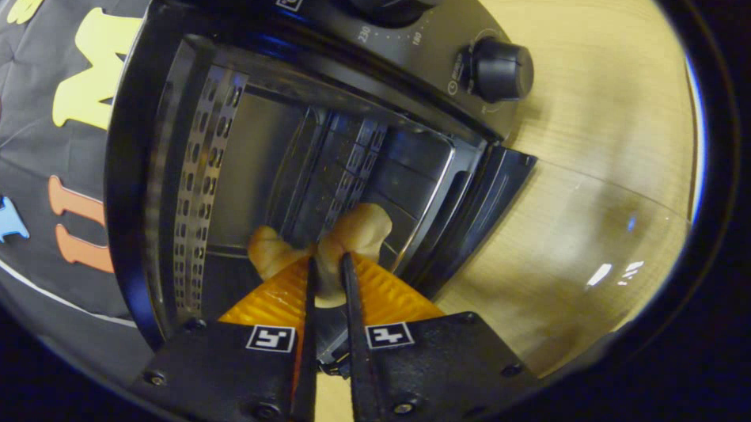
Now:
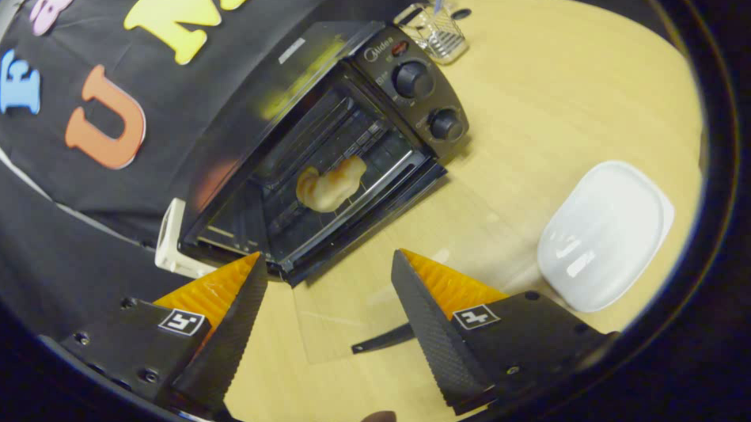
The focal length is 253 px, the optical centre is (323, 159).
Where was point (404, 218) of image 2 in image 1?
[484, 257]
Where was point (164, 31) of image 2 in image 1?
[94, 115]
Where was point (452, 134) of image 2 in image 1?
[524, 81]
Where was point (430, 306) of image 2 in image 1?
on the gripper
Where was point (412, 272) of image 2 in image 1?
on the gripper
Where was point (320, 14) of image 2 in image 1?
hidden
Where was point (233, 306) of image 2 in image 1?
on the gripper
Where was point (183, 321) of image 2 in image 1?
on the gripper
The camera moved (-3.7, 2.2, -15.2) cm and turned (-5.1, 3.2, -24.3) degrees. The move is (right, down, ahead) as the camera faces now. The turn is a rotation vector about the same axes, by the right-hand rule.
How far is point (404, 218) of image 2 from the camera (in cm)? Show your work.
Match in image 1: (484, 257)
Lens distortion: too large to triangulate
Depth by eye ≈ 31.6 cm
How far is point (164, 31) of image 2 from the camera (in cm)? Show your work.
Match in image 1: (94, 115)
Lens distortion: too large to triangulate
Depth by eye ≈ 52.0 cm
